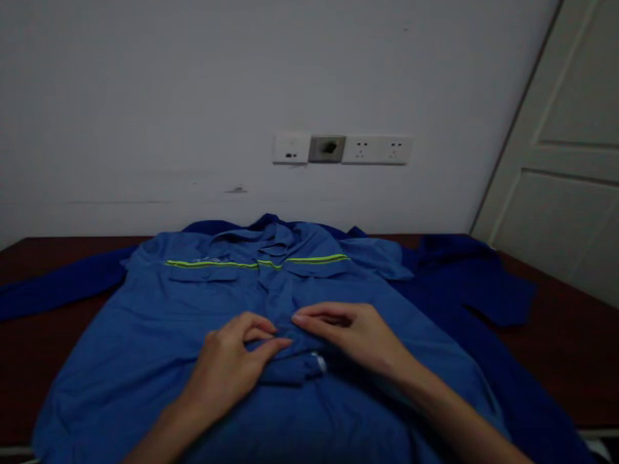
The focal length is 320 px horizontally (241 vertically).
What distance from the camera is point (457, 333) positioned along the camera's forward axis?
50.8 cm

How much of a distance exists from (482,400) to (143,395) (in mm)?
360

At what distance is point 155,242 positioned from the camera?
2.148 ft

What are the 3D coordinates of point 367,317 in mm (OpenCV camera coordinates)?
(53, 110, 334)

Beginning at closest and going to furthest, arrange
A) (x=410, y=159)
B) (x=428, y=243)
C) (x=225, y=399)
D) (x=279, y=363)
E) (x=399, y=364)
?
(x=225, y=399) < (x=399, y=364) < (x=279, y=363) < (x=428, y=243) < (x=410, y=159)

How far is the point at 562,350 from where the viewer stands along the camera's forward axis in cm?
52.8

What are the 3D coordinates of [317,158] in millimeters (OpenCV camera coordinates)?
(15, -239, 780)

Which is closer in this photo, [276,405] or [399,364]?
[399,364]

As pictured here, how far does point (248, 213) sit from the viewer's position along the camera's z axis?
81.2cm

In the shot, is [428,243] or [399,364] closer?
[399,364]

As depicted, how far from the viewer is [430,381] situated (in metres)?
0.301

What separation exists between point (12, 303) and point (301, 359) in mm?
465

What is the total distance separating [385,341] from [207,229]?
56.7cm

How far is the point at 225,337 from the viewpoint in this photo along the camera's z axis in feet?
0.940

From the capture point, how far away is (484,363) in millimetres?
458

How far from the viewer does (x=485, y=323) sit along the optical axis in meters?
0.551

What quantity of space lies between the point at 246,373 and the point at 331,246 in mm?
469

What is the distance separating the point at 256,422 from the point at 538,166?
844 millimetres

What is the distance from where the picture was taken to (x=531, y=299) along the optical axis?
24.67 inches

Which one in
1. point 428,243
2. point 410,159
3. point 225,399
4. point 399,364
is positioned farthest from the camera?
point 410,159

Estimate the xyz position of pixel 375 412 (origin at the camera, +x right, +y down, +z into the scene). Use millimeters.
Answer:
(65, 251, 367)

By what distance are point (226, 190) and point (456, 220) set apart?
63.7cm

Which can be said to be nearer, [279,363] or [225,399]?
[225,399]
